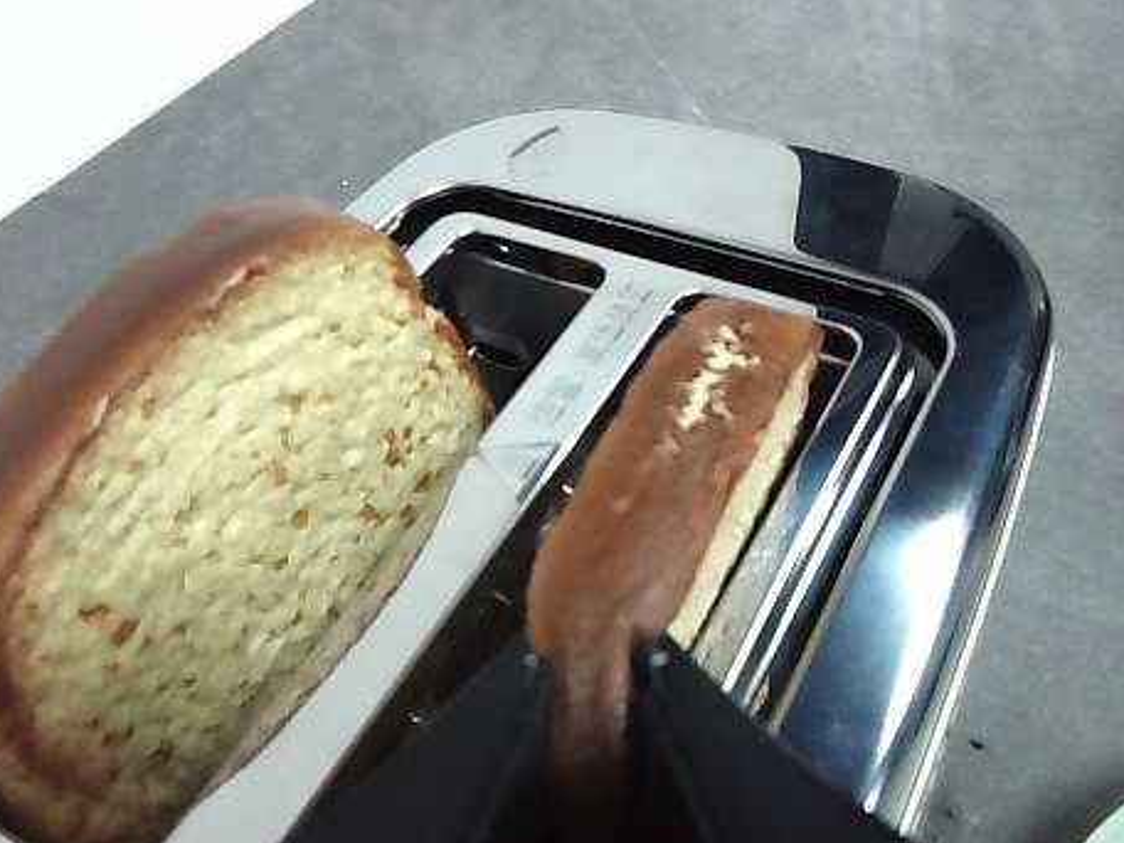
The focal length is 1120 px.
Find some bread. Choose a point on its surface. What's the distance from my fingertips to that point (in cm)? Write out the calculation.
Where the fingertips would meet: at (591, 659), depth ≈ 13.3 cm
Bread: at (188, 506), depth ≈ 17.1 cm
Forward = object depth - fingertip depth = 17.1 - 13.3 = 3.8 cm
Right of the fingertips ≈ -6.1 cm
Down from the fingertips ≈ -1.6 cm
Total distance = sqrt(forward^2 + right^2 + down^2) = sqrt(3.8^2 + (-6.1)^2 + (-1.6)^2) = 7.4 cm
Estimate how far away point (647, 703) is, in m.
0.110
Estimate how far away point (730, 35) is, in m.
0.642
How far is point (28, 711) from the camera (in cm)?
15.4
